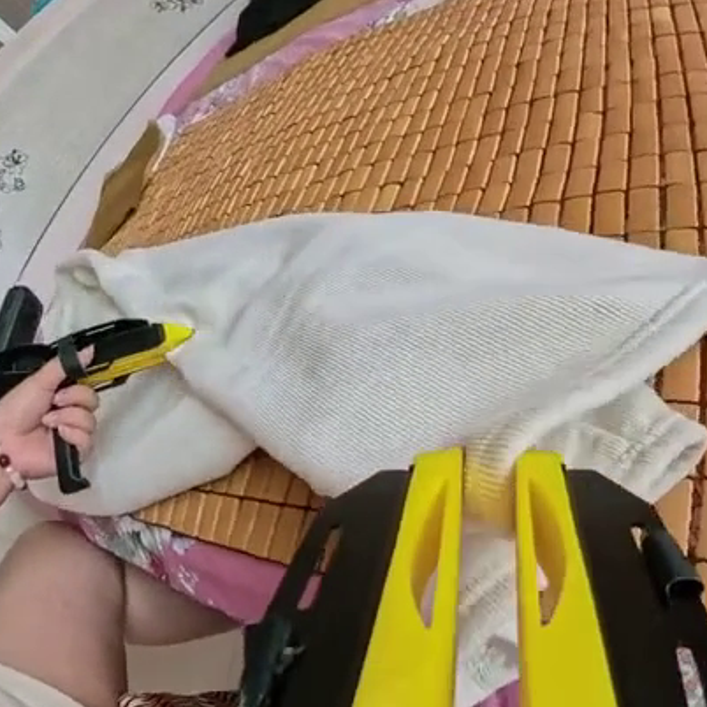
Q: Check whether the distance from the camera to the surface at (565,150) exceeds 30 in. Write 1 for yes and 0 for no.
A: 0
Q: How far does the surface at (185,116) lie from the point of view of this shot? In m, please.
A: approx. 1.216 m
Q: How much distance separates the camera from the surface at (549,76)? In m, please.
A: approx. 0.419 m
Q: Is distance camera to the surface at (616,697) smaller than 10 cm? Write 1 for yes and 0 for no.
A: 1
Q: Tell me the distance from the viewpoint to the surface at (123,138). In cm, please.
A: approx. 127.6 cm
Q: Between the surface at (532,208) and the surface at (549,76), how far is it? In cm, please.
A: approx. 19.0 cm
